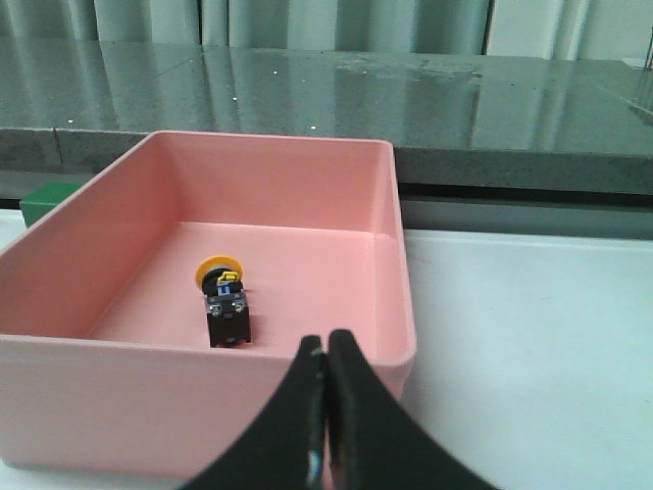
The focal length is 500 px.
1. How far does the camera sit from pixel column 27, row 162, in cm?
53.2 cm
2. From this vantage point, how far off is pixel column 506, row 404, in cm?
32.6 cm
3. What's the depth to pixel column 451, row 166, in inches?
19.6 in
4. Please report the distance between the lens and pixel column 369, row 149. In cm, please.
48.2 cm
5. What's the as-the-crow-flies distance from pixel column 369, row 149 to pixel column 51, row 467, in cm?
35.0 cm
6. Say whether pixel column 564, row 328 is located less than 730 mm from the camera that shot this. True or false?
True
